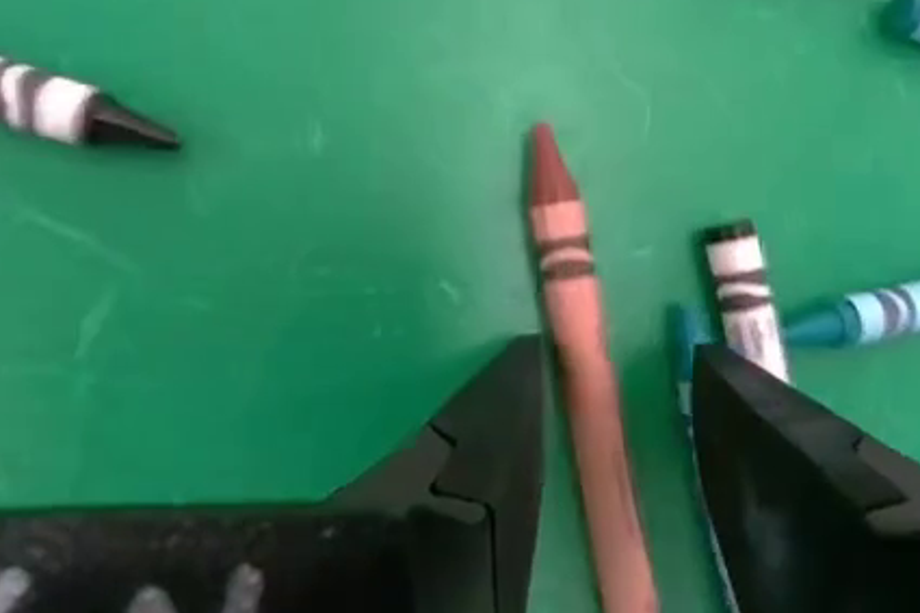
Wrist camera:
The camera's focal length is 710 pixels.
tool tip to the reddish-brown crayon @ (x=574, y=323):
12 millimeters
